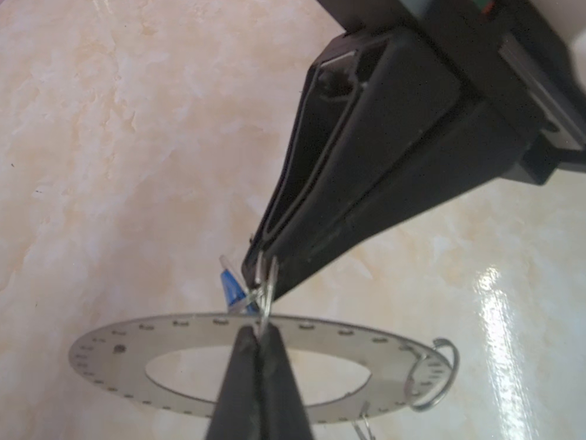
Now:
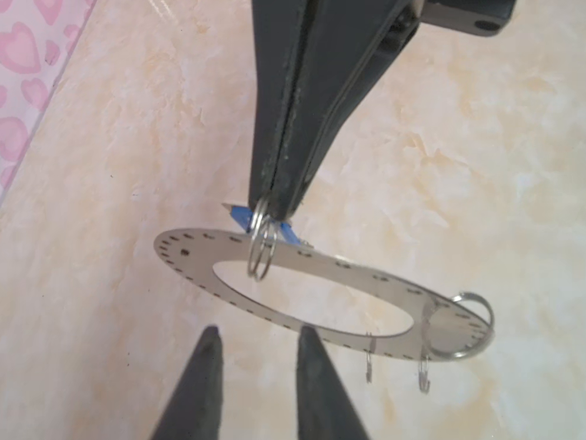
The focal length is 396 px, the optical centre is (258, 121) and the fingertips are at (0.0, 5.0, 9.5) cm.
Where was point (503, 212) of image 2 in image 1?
[421, 271]
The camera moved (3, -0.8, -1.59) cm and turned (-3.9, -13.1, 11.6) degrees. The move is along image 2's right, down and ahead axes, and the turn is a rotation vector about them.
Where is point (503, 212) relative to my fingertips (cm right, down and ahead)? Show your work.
In image 1: (421, 271)
Lens distortion: small
Corrected for the turn = (421, 271) rotated by (3.9, 13.1, -11.6) degrees = (564, 210)
Parallax in x = 564 - 503 = 61 px
Pixels from centre = 564 - 258 = 306 px
Depth = (focal length * move right - pixels from centre * move ahead) / parallax = (396 * 3 - 306 * (-1.59)) / 61 = (1188 - (-486.54)) / 61 = 1674.54 / 61 = 27.5 cm
Right of the camera ≈ 17.1 cm
Down from the camera ≈ 5.9 cm
Offset = (right, down, depth) - fingertips = (17.1, 5.9, 27.5) - (0.0, 5.0, 9.5) = (17.1, 0.9, 18.0) cm
Would closing now pinch that exact spot? no
